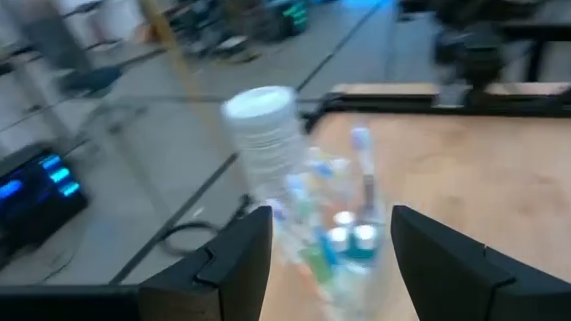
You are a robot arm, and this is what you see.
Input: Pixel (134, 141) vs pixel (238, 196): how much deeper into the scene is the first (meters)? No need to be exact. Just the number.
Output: 1.1
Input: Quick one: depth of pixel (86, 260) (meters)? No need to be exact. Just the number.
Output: 1.9
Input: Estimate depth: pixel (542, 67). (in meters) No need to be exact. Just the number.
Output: 1.0
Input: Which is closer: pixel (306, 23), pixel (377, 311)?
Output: pixel (377, 311)
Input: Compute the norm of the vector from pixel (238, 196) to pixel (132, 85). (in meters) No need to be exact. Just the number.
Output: 3.3
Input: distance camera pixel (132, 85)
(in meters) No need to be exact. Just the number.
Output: 4.6
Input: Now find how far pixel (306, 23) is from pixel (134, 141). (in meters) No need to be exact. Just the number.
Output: 3.3
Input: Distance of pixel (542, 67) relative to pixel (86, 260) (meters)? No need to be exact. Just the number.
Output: 2.4
